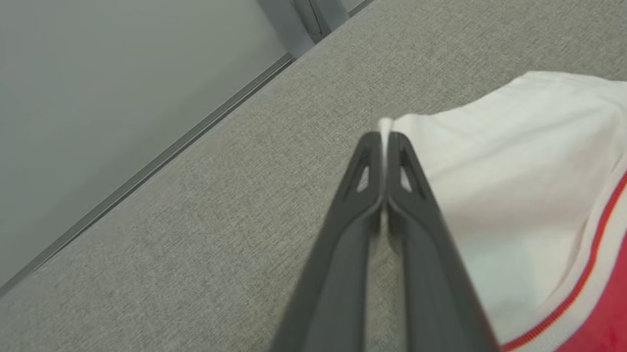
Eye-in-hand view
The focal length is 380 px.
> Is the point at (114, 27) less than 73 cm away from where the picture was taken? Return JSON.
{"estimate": true}
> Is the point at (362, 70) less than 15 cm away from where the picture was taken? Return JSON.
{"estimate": false}
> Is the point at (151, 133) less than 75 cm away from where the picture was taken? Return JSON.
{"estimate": true}
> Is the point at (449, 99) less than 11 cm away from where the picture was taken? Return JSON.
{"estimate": false}
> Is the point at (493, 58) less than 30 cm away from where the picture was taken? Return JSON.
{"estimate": true}
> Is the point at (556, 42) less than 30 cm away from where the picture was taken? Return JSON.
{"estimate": true}
